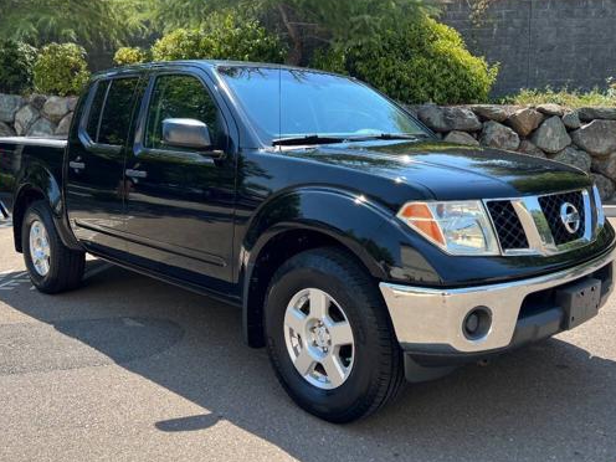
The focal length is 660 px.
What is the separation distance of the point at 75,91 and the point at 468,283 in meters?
10.8

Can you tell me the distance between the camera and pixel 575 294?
10.4 ft

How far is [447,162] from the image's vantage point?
11.3 feet

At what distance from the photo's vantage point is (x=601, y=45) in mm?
13473

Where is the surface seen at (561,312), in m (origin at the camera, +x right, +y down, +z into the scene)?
(1.22, 0.39, 3.15)

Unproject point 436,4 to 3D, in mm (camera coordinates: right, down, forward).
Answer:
(2394, -4221, 12110)

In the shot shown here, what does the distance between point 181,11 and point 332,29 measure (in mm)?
2443

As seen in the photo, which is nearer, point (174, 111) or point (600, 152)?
point (174, 111)

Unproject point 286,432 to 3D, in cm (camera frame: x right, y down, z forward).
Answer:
(-11, 99, 328)

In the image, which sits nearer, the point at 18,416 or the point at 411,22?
the point at 18,416

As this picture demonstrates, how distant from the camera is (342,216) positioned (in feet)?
10.3

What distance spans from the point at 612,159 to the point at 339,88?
7.64 meters

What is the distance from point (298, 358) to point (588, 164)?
8.61 m

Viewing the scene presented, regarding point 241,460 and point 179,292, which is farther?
point 179,292

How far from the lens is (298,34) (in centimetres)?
1178

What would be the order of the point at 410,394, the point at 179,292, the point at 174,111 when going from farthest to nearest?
the point at 179,292 → the point at 174,111 → the point at 410,394

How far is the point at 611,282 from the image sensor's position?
11.9 ft

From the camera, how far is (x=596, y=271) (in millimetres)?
3504

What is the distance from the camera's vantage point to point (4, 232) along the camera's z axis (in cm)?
883

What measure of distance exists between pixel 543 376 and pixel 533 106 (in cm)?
796

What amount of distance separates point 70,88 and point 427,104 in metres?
6.46

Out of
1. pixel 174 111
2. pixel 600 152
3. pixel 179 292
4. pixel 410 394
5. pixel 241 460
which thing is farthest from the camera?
pixel 600 152

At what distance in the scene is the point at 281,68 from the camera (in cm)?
452
